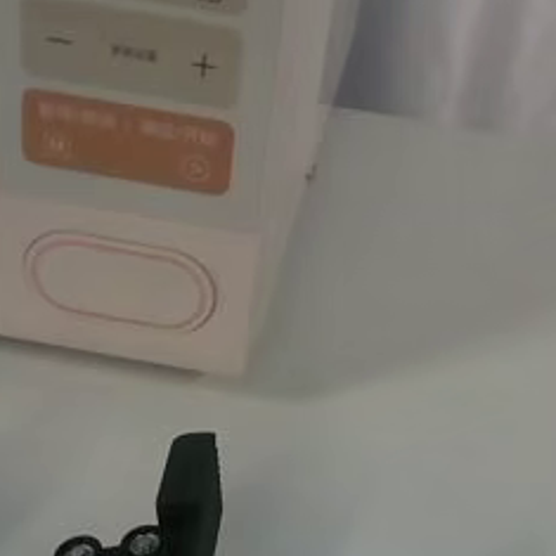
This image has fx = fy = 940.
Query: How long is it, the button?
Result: Roughly 56 mm at its longest.
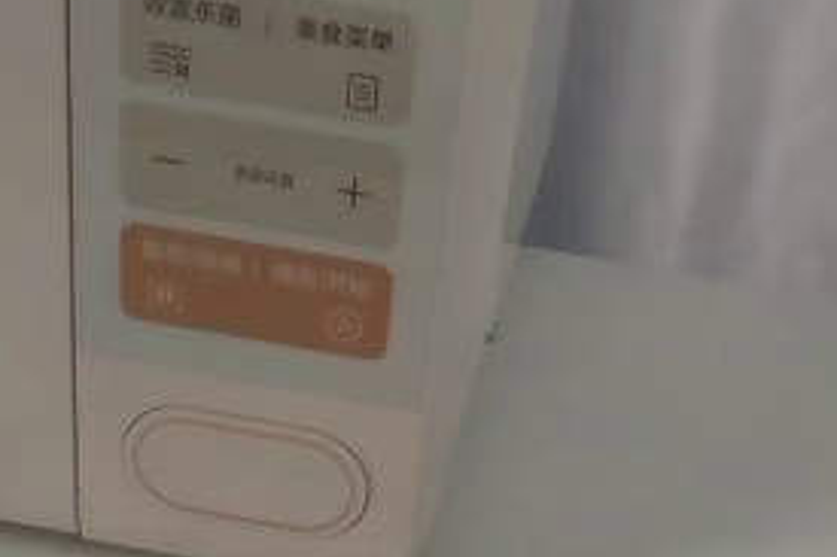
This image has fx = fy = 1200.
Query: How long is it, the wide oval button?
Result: Roughly 56 mm at its longest.
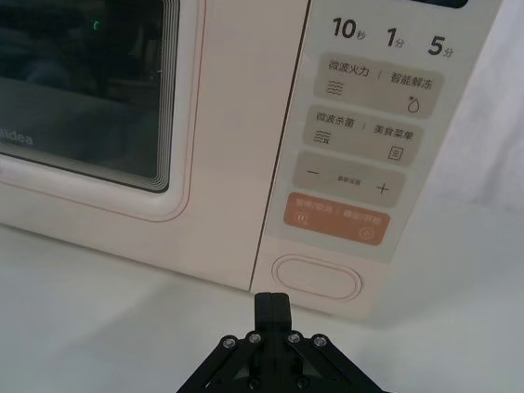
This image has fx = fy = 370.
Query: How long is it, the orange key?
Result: Roughly 58 mm at its longest.
